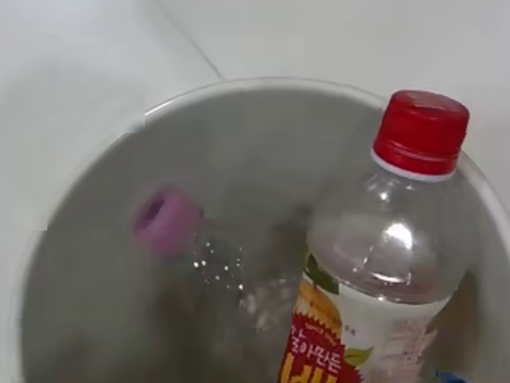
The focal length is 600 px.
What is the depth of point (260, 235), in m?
0.37
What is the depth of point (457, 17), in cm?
53.2
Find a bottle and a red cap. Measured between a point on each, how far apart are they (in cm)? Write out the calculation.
Bottle: pixel (356, 357), depth ≈ 25.1 cm
Red cap: pixel (423, 133), depth ≈ 22.0 cm
Offset across the image ≈ 9.0 cm
Depth offset = 25.1 − 22.0 = 3.1 cm
Straight-line distance = √(offset across the image² + depth offset²) = √(9.0² + 3.1²) = 9.5 cm
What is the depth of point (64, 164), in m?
0.56
